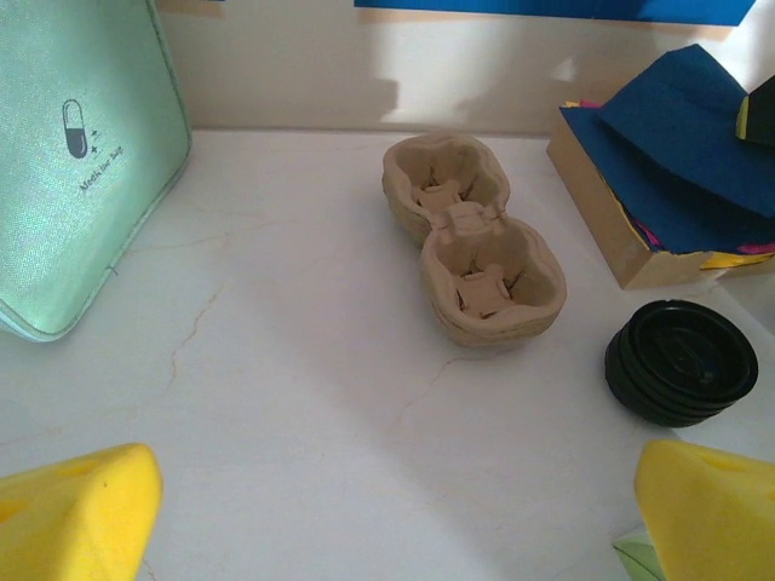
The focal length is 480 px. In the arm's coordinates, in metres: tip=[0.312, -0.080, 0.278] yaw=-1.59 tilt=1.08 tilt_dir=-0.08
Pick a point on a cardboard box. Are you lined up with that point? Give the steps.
Cardboard box: at (638, 266)
Spot straight below the gripper: below the image
Offset right in the image ≈ 0.246 m
Offset up in the image ≈ 0.241 m
Image right, in the arm's axes = (cos(yaw), sin(yaw)) = (cos(-1.59), sin(-1.59)) = (-0.019, -1.000)
Image up, in the arm's axes = (-sin(yaw), cos(yaw)) = (1.000, -0.019)
Move = offset right × image right + offset up × image up = 0.246 × (-0.019, -1.000) + 0.241 × (1.000, -0.019) = (0.236, -0.251) m
New position = tip + move = (0.312, -0.080) + (0.236, -0.251) = (0.548, -0.331) m
Distance to move = √(0.236² + (-0.251)²) = 0.345 m
Lined up (within 0.02 m)? 0.345 ≥ 0.02, so no
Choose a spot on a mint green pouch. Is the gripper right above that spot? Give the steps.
Mint green pouch: at (95, 126)
Spot straight below the gripper: below the image
Offset right in the image ≈ -0.207 m
Offset up in the image ≈ 0.280 m
Image right, in the arm's axes = (cos(yaw), sin(yaw)) = (cos(-1.59), sin(-1.59)) = (-0.019, -1.000)
Image up, in the arm's axes = (-sin(yaw), cos(yaw)) = (1.000, -0.019)
Move = offset right × image right + offset up × image up = -0.207 × (-0.019, -1.000) + 0.280 × (1.000, -0.019) = (0.284, 0.202) m
New position = tip + move = (0.312, -0.080) + (0.284, 0.202) = (0.596, 0.122) m
Distance to move = √(0.284² + 0.202²) = 0.349 m
Lined up (within 0.02 m)? 0.349 ≥ 0.02, so no
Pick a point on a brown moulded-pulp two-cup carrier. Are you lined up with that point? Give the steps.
Brown moulded-pulp two-cup carrier: at (493, 279)
Spot straight below the gripper: below the image
Offset right in the image ≈ 0.113 m
Offset up in the image ≈ 0.225 m
Image right, in the arm's axes = (cos(yaw), sin(yaw)) = (cos(-1.59), sin(-1.59)) = (-0.019, -1.000)
Image up, in the arm's axes = (-sin(yaw), cos(yaw)) = (1.000, -0.019)
Move = offset right × image right + offset up × image up = 0.113 × (-0.019, -1.000) + 0.225 × (1.000, -0.019) = (0.223, -0.117) m
New position = tip + move = (0.312, -0.080) + (0.223, -0.117) = (0.535, -0.197) m
Distance to move = √(0.223² + (-0.117)²) = 0.252 m
Lined up (within 0.02 m)? 0.252 ≥ 0.02, so no
